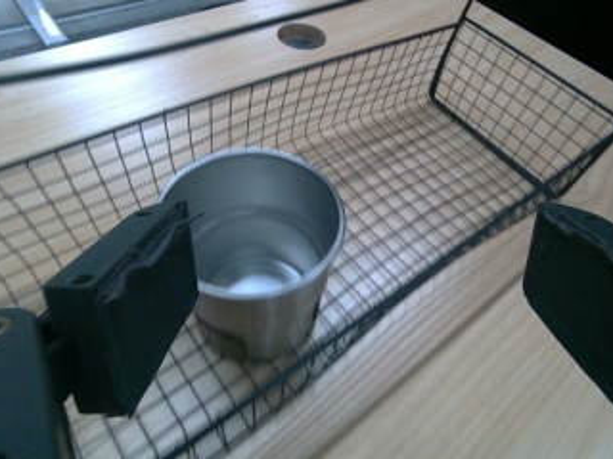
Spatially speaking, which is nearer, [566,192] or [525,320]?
[525,320]

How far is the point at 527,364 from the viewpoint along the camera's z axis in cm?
23.3

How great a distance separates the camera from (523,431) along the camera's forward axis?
8.29 inches

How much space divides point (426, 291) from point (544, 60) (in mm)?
349

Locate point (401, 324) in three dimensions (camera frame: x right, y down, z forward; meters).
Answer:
(0.056, 0.056, 0.242)

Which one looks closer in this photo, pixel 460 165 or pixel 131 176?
pixel 131 176

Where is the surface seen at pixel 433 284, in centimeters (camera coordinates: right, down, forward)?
(8.1, 3.5, 25.9)

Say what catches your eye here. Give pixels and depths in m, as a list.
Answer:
- unlabelled steel cup (259, 249): 0.249 m

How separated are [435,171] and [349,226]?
3.67 inches

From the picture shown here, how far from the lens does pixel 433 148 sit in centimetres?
33.5

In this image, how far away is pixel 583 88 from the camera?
41.1 cm

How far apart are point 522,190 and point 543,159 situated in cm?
4.6

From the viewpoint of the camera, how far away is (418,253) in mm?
271

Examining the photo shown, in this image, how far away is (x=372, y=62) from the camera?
1.313 feet

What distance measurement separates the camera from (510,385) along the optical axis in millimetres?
224

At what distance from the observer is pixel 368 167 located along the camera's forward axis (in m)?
0.314

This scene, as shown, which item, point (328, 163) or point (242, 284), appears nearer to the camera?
point (242, 284)

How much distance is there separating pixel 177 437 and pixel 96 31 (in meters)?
1.742
